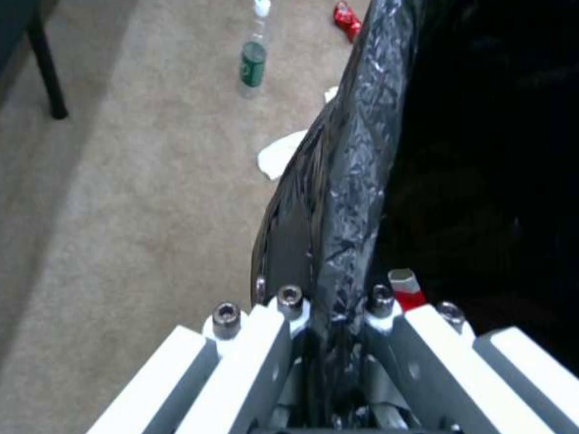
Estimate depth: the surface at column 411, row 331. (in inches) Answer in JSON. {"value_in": 3}
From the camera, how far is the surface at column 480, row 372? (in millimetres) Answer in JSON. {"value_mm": 69}
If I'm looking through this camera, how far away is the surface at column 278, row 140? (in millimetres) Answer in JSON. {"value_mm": 741}
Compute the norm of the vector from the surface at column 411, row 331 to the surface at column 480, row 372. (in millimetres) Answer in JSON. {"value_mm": 17}
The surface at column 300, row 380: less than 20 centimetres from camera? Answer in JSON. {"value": true}
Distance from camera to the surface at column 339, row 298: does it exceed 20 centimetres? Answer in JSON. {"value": false}
